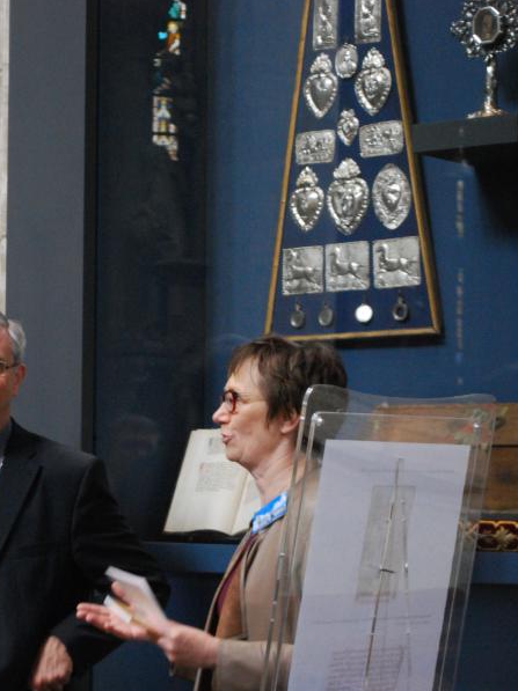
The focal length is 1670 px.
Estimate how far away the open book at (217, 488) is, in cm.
468.8
